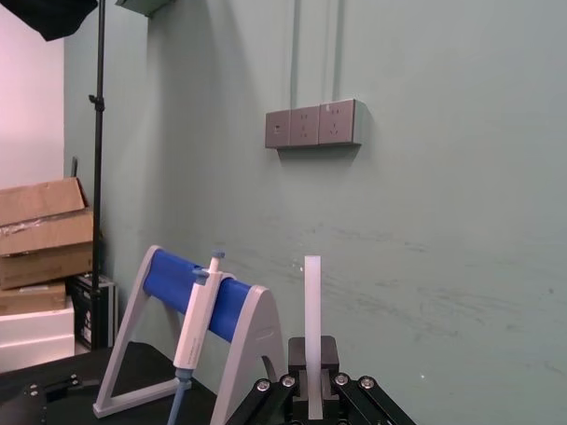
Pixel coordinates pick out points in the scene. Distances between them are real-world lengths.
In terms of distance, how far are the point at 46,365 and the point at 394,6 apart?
3.243 ft

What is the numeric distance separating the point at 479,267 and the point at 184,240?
941mm

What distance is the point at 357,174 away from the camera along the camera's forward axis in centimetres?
76.5

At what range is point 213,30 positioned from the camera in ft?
3.743

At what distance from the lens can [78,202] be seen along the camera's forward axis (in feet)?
5.661

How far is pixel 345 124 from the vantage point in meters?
0.740

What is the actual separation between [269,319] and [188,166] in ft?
2.999

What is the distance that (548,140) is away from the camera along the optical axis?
1.739 feet

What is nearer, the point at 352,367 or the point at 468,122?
the point at 468,122

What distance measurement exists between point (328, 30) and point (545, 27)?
425 mm

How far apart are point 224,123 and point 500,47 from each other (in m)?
0.735

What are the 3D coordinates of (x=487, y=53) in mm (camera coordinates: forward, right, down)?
(591, 332, -259)

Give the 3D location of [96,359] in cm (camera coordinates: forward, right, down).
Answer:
(77.5, -39.7, 31.2)

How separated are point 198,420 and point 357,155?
1.879 ft

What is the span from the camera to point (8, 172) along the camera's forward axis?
225.2 centimetres

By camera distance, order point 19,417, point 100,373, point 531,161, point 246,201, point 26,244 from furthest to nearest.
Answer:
1. point 26,244
2. point 246,201
3. point 100,373
4. point 531,161
5. point 19,417

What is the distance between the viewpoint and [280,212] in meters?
0.927

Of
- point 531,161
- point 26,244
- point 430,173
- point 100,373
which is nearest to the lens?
point 531,161

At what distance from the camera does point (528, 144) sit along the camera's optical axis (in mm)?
549

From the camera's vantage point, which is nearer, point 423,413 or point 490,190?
point 490,190

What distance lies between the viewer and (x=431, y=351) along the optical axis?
650 millimetres

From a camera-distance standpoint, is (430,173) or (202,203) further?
(202,203)

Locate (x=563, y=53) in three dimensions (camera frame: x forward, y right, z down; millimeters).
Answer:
(520, 402, -229)
